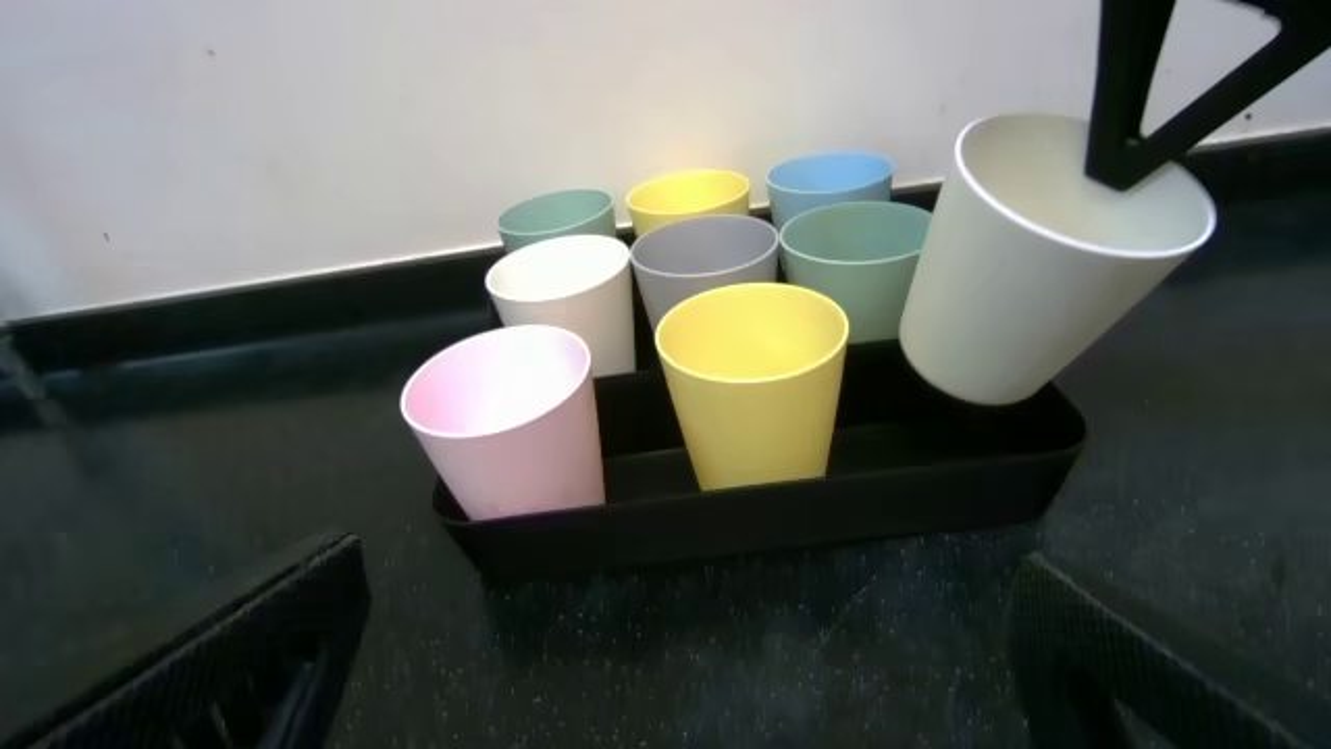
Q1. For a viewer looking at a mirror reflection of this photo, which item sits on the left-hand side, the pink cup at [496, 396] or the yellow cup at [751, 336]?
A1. the yellow cup

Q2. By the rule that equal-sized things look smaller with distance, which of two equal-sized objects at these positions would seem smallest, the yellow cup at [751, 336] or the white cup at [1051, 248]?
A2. the yellow cup

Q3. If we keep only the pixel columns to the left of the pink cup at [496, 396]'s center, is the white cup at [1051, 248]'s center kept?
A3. no

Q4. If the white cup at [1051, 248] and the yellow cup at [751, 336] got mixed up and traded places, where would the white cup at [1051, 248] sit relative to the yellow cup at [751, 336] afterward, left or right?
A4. left

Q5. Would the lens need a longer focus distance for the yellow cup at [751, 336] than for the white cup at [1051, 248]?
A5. yes

